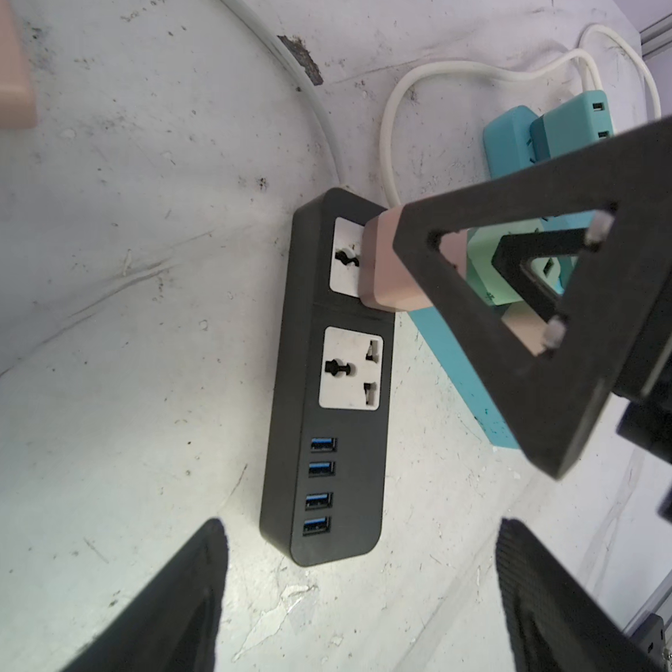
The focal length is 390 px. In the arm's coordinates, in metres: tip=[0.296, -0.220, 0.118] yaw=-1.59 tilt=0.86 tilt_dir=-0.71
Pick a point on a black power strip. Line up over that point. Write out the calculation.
Black power strip: at (329, 409)
Where the gripper would land: (226, 473)
Gap right in the picture: about 0.034 m
Gap up in the picture: about 0.027 m
Picture right, in the arm's axes = (cos(yaw), sin(yaw)) = (cos(-1.59), sin(-1.59)) = (-0.019, -1.000)
Picture up, in the arm's axes = (-sin(yaw), cos(yaw)) = (1.000, -0.019)
Move = gap right * picture right + gap up * picture up = 0.034 * (-0.019, -1.000) + 0.027 * (1.000, -0.019) = (0.026, -0.035) m
Goal = tip + move = (0.296, -0.220) + (0.026, -0.035) = (0.322, -0.255) m
Distance to move = sqrt(0.026^2 + (-0.035)^2) = 0.044 m
Already lined up (within 0.02 m)? 0.044 >= 0.02, so no
